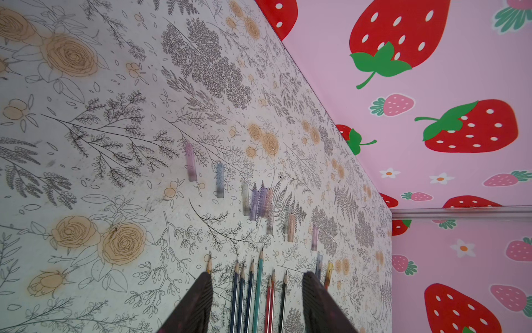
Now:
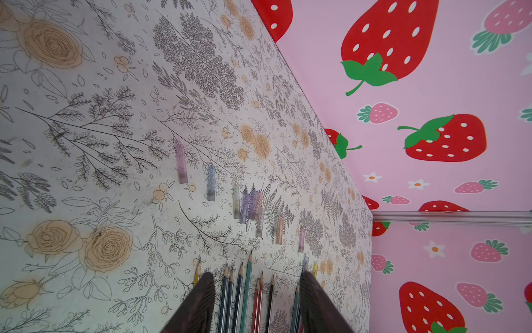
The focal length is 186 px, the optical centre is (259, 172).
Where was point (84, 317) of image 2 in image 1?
[103, 307]
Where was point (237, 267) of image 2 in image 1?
[248, 264]
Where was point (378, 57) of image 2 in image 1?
[390, 46]
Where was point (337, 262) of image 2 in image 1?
[354, 261]
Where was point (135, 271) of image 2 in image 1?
[149, 265]
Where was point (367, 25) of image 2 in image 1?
[376, 14]
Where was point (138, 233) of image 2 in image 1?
[151, 229]
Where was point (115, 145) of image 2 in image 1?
[128, 145]
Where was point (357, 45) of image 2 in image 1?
[366, 35]
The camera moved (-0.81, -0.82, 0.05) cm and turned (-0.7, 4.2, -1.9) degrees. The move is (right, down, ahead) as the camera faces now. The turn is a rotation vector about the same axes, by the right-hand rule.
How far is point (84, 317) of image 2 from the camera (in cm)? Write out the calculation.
Same point in image 1: (103, 307)
Lens distortion: small, but non-square pixels can throw off triangulation
Estimated depth ≈ 16.0 cm
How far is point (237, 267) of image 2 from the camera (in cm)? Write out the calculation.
Same point in image 1: (248, 264)
Lens distortion: small, but non-square pixels can throw off triangulation
Estimated depth ≈ 28.1 cm
